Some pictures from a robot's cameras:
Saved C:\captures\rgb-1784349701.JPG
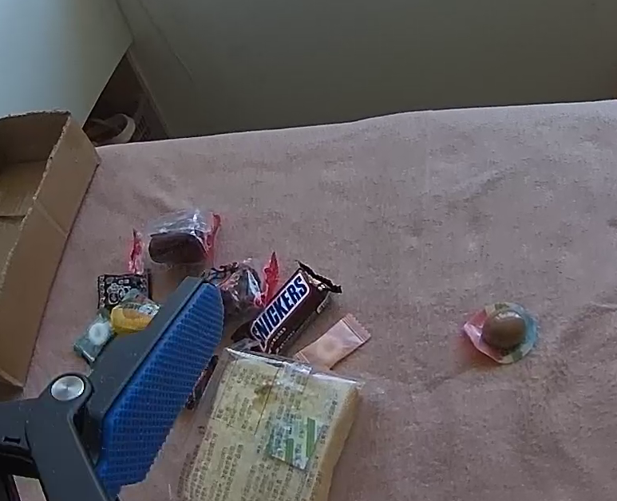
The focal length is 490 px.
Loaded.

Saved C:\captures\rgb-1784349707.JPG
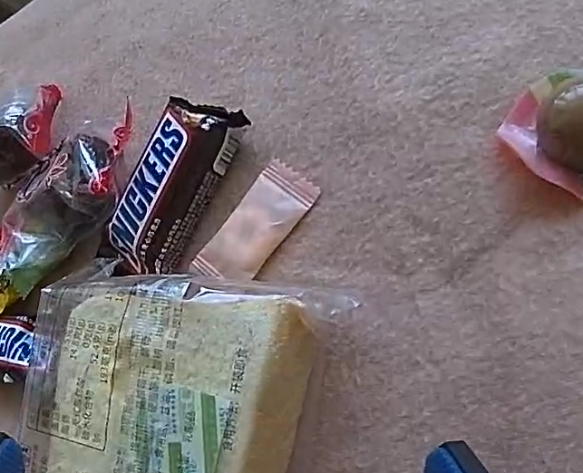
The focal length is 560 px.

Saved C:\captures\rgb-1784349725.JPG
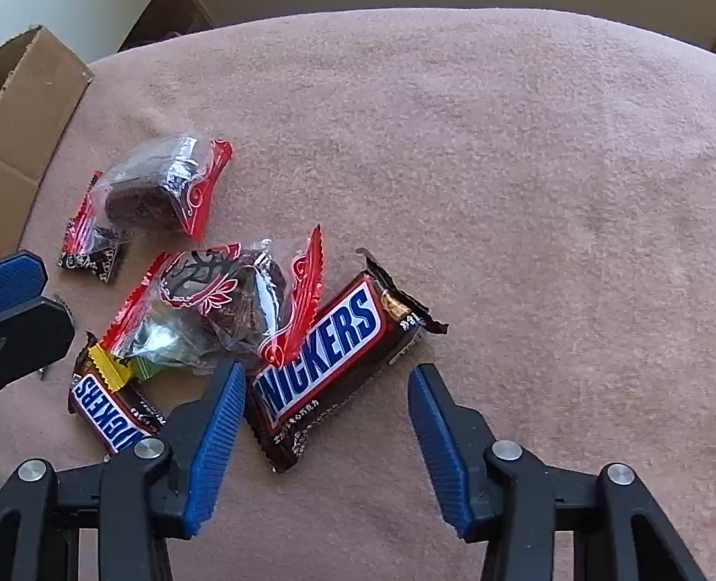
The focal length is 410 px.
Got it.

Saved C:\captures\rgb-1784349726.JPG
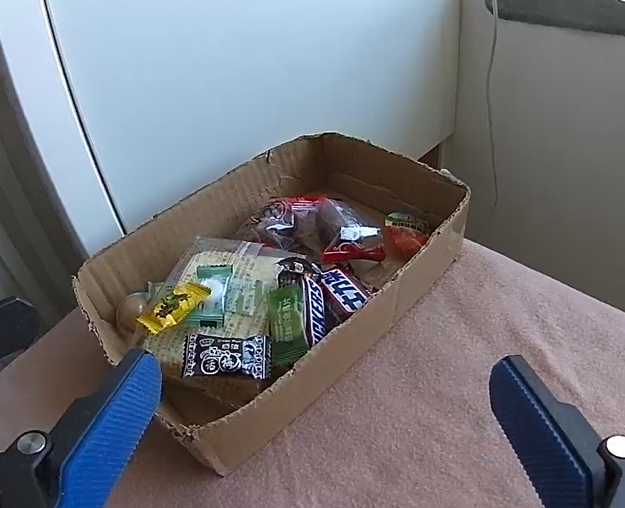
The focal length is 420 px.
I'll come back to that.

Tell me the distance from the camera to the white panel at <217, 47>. 33.1 centimetres
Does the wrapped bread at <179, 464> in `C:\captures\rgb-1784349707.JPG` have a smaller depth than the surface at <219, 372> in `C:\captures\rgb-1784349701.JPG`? yes
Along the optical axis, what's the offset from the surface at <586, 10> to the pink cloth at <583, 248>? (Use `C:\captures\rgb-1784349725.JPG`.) -32.9 centimetres
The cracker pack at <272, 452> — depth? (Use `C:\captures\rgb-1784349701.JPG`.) 25.5 centimetres
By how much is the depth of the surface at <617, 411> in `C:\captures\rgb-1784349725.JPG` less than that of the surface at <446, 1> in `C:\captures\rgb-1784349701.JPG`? 57.9 centimetres
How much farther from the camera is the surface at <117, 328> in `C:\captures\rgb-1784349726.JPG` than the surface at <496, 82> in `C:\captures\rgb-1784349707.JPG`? 13.0 centimetres
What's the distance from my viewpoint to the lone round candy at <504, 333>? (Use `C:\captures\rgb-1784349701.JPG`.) 27.9 centimetres
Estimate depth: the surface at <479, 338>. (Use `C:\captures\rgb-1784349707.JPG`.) 14.3 centimetres
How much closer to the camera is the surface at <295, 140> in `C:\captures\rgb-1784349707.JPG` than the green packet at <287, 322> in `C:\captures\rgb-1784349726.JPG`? 5.3 centimetres
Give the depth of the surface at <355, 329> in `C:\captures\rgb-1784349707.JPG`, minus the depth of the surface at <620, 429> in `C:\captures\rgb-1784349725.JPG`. 4.8 centimetres
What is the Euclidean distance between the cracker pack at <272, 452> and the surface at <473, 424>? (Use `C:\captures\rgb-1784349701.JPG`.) 11.4 centimetres
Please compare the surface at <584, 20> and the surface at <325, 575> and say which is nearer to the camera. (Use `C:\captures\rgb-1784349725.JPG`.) the surface at <325, 575>
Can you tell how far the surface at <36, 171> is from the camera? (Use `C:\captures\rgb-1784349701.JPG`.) 48.4 centimetres
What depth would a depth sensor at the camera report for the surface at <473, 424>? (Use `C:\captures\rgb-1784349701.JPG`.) 26.4 centimetres
